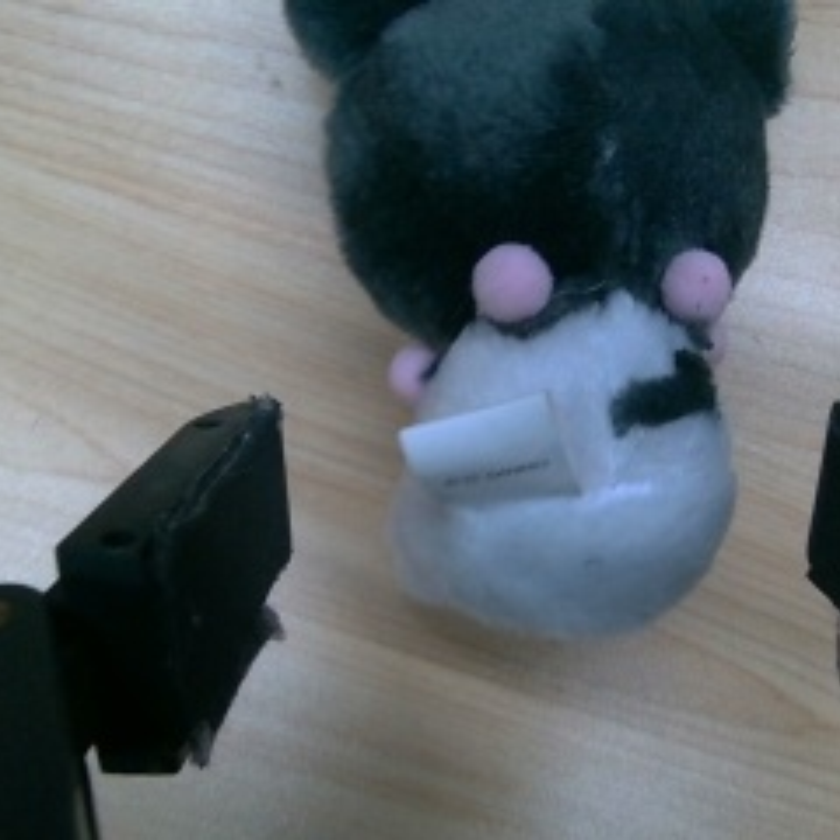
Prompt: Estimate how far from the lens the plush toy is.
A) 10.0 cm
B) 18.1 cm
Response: A

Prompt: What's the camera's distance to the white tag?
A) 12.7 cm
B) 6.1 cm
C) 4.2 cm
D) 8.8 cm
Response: D

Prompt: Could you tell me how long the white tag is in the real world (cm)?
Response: 1.8 cm

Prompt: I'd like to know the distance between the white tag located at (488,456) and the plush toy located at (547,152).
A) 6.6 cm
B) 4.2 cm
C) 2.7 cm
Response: B

